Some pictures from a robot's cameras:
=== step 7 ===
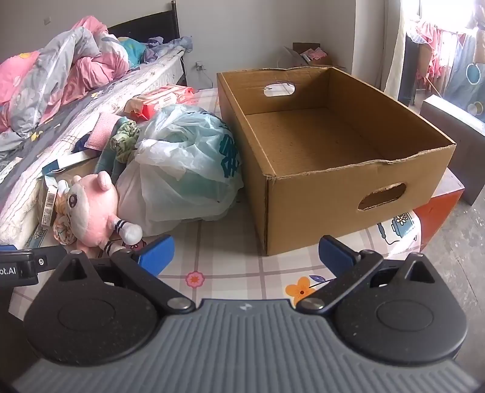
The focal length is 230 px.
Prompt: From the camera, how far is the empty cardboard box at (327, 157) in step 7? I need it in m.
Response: 0.385 metres

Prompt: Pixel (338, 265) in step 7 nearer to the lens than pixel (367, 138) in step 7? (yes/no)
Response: Yes

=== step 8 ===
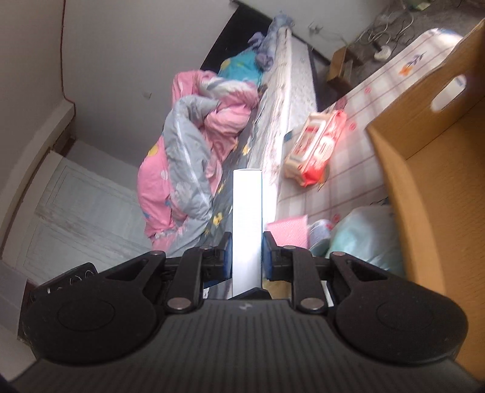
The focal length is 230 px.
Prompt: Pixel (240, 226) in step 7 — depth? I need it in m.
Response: 0.288 metres

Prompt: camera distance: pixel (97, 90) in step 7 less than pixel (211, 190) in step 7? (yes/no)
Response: No

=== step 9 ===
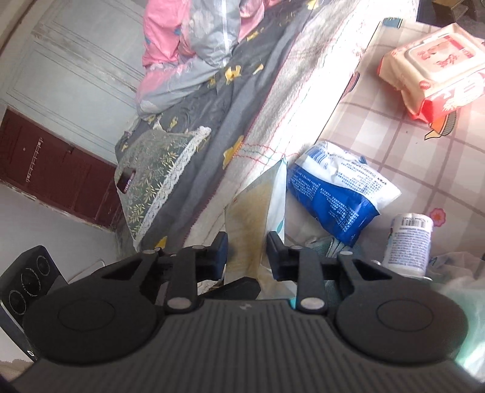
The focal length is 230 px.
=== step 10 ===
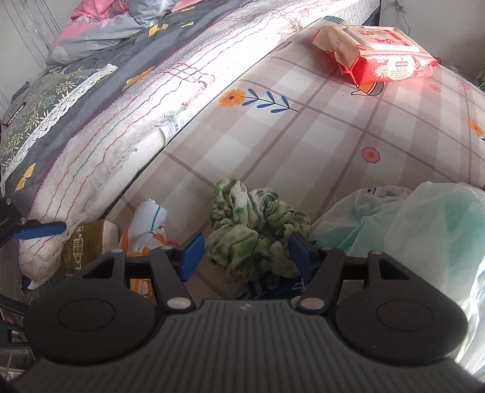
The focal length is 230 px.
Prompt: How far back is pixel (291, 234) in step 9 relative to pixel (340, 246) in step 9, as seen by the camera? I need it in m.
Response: 0.062 metres

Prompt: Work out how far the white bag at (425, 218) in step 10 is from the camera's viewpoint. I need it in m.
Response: 0.095 metres

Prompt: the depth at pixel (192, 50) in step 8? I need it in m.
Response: 1.795 metres

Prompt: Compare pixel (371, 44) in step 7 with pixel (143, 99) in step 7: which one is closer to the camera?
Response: Pixel (143, 99) in step 7

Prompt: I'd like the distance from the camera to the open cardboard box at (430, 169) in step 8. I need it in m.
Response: 0.264 metres

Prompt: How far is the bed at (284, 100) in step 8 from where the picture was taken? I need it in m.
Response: 0.859 metres

